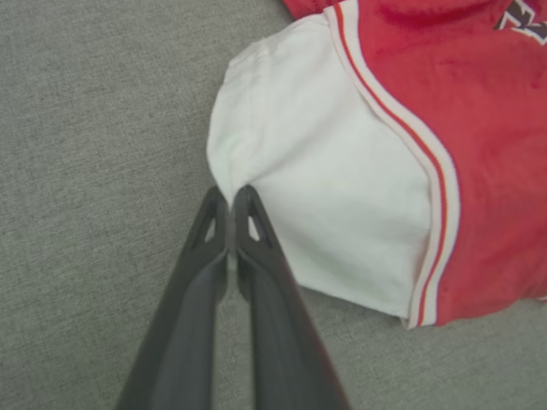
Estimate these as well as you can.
Between the garment at 476,143 and the surface at 215,136, the more distant from the lens is the garment at 476,143.
The camera is separated from the surface at 341,330 by 17 cm.
The 3D distance between the garment at 476,143 and the surface at 360,326 comes to 10 cm.
Looking through the camera, the surface at 360,326 is about 17 cm away.
From the look of it, the surface at 382,222 is 15 cm from the camera.
From the surface at 215,136 to the surface at 273,288 it is 6 cm.
